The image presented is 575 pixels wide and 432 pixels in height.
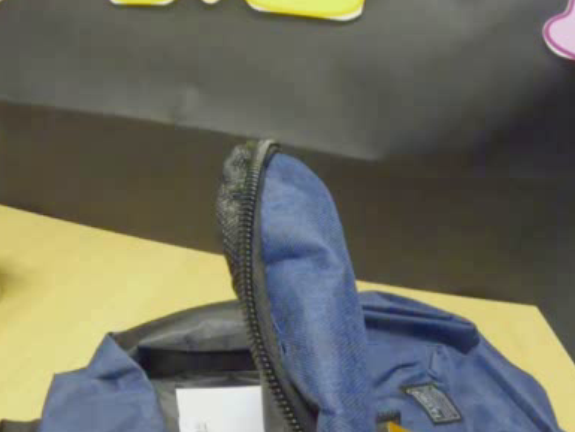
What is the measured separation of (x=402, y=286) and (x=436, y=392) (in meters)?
0.306

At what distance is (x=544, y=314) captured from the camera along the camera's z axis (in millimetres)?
600

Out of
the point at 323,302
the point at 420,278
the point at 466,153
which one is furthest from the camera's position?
the point at 420,278

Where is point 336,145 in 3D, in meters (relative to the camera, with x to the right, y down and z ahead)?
(0.058, -0.096, 0.579)

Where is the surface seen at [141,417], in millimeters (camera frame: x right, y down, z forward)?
(-105, 152, 299)

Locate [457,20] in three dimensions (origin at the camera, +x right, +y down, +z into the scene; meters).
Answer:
(0.186, -0.261, 0.501)

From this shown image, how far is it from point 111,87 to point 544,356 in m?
0.689

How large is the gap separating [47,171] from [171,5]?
1.094 feet

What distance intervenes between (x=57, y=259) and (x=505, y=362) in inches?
20.72

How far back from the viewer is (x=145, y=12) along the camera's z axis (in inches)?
23.63

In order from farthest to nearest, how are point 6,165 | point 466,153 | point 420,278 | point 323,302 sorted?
point 6,165 → point 420,278 → point 466,153 → point 323,302

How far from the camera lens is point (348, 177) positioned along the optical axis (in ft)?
1.935

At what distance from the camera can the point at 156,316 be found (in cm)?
48.5

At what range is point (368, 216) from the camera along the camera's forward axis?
604 millimetres

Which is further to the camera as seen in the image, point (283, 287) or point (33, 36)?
point (33, 36)

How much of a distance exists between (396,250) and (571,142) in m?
0.270

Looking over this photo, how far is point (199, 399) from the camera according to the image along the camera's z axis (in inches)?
13.12

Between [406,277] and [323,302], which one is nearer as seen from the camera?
[323,302]

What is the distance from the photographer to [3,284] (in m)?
0.490

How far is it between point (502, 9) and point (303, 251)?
1.639 feet

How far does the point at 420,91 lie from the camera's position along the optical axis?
53.6 centimetres

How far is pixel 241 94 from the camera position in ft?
1.953
